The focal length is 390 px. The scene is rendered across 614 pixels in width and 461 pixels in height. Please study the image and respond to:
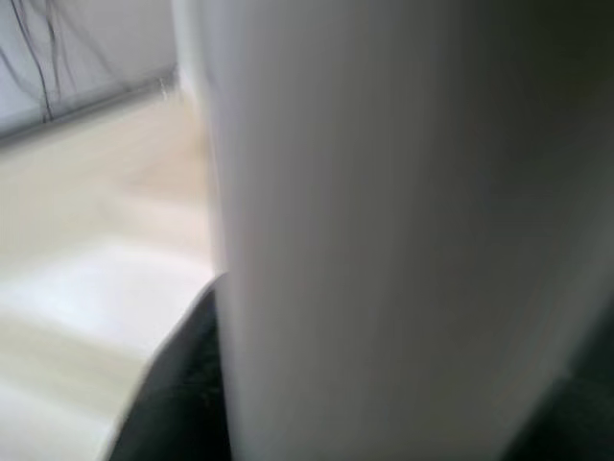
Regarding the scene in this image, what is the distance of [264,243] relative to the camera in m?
0.059

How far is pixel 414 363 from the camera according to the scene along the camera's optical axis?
0.058 meters

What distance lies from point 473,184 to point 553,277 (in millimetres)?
21

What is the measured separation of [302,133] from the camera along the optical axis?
0.049 metres

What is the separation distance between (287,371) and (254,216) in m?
0.026

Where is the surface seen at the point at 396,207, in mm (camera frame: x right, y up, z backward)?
(11, 3, -47)

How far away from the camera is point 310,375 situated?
0.062 meters

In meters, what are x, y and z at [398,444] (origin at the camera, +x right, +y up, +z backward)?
(0.016, -0.037, -0.067)

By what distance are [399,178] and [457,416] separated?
44mm

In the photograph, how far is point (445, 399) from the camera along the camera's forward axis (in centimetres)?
6.2

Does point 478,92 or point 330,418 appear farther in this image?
point 330,418

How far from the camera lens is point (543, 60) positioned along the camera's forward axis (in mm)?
40

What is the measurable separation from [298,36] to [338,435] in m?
0.063

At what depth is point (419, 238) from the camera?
4.9cm

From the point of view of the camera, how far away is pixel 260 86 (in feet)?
0.170

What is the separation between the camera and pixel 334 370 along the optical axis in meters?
0.061

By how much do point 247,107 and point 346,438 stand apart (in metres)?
0.057

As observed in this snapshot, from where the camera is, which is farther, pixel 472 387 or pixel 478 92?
pixel 472 387

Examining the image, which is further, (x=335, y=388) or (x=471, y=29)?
(x=335, y=388)

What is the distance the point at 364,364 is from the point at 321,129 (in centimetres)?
3.6

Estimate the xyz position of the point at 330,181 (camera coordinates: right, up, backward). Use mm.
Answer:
(3, 6, -49)
